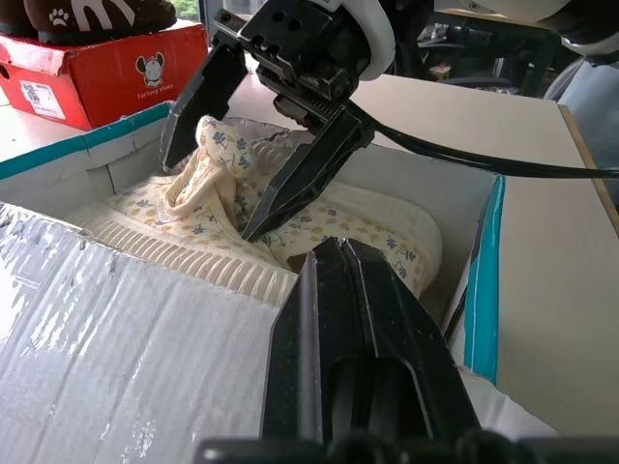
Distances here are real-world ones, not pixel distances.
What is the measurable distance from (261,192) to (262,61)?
0.198 feet

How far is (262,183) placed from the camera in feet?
0.621

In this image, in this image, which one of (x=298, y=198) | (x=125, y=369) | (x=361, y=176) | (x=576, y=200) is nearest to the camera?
(x=125, y=369)

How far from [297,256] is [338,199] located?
50mm

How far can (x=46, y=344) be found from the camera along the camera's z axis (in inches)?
4.30

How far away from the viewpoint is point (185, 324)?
10.3 centimetres

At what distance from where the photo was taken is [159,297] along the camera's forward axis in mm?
109

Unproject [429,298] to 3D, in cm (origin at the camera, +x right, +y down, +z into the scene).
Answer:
(6.9, 3.7, 21.8)

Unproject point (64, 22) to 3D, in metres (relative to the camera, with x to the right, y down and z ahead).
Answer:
(-0.235, -0.203, 0.362)

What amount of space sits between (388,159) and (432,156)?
22 mm

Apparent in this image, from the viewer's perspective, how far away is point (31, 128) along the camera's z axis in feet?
1.344

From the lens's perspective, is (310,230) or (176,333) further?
(310,230)

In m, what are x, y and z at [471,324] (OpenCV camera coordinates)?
(0.053, 0.030, 0.125)

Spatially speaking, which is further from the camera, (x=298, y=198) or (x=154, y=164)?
(x=154, y=164)

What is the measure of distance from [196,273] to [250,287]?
2.8 centimetres

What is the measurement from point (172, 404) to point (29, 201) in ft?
0.484

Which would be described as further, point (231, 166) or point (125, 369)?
point (231, 166)

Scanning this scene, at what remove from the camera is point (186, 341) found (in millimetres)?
101

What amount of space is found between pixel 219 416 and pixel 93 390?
0.038 metres

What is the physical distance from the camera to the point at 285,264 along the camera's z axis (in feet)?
0.568

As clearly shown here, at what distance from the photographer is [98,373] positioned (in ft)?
0.338

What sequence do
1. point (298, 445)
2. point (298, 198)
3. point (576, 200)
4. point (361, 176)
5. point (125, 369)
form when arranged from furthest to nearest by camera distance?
point (576, 200)
point (361, 176)
point (298, 198)
point (125, 369)
point (298, 445)

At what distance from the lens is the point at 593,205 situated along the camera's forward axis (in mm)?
346
